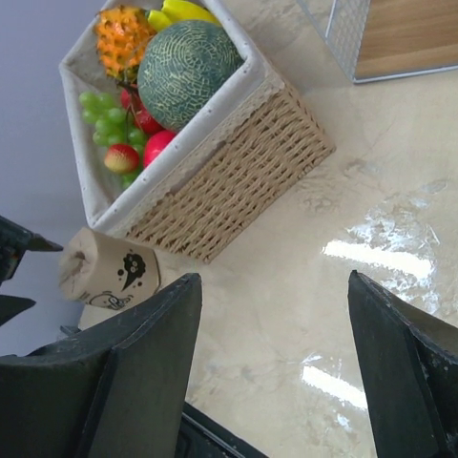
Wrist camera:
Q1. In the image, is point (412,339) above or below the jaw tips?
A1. below

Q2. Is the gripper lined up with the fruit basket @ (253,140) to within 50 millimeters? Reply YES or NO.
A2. NO

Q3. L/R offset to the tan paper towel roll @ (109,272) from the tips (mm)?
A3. 232 millimeters to the left

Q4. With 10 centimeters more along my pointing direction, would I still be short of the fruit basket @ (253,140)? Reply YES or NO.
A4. YES

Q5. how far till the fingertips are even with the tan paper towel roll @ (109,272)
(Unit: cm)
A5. about 21.1 centimeters

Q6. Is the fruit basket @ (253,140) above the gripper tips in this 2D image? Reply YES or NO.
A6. YES

